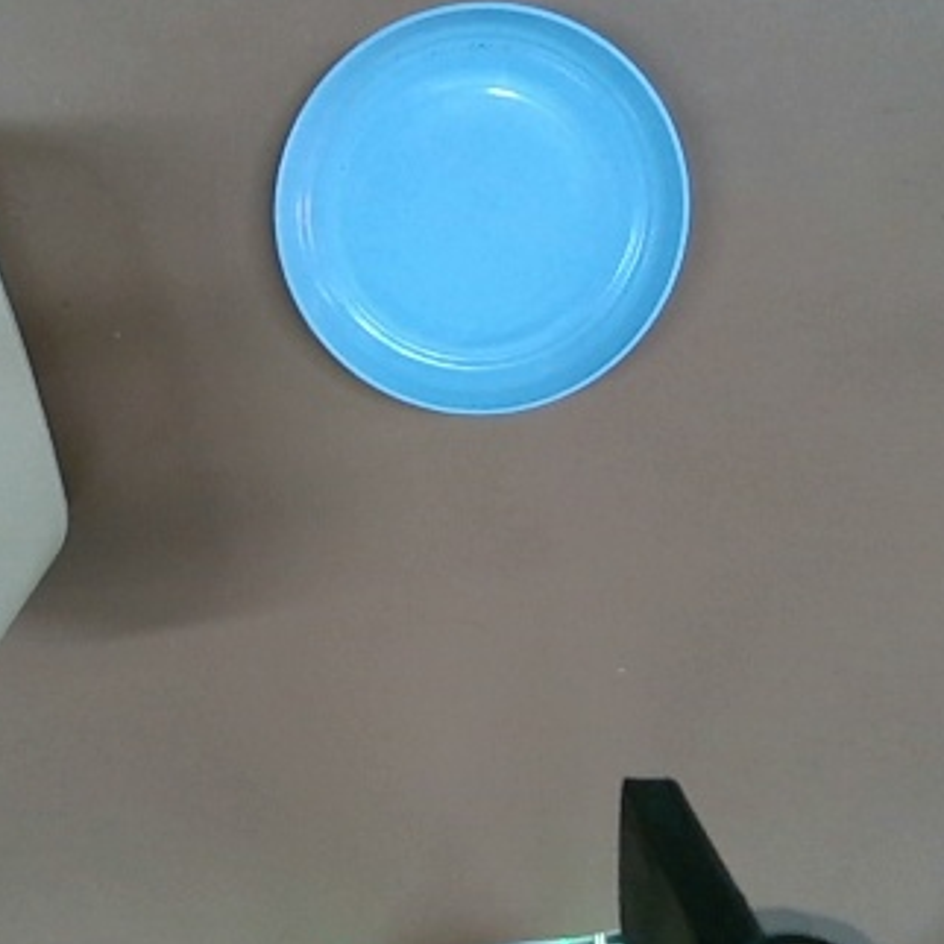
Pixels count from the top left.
- What direction should the gripper shift laterally to get farther from the blue plate located at column 482, row 183? Return JSON.
- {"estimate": "left"}
- Is 100 cm forward too short, in the sense that the gripper's fingertips would stop short of the blue plate located at column 482, row 183? Return JSON.
- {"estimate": false}
